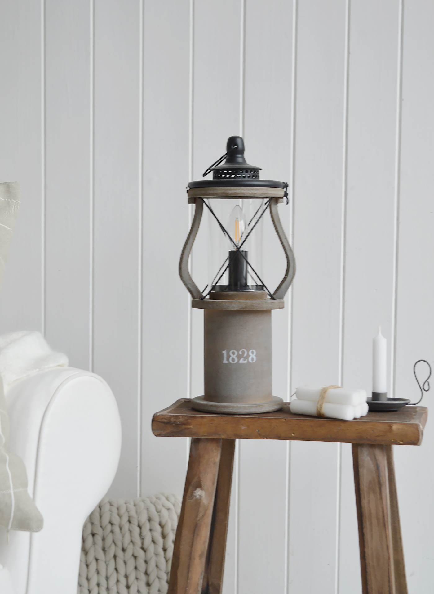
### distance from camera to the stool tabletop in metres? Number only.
1.33

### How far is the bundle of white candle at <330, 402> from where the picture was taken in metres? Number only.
1.35

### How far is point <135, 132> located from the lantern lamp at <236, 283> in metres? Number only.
0.51

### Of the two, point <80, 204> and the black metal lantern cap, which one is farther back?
point <80, 204>

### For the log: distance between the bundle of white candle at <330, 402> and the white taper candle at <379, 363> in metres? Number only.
0.13

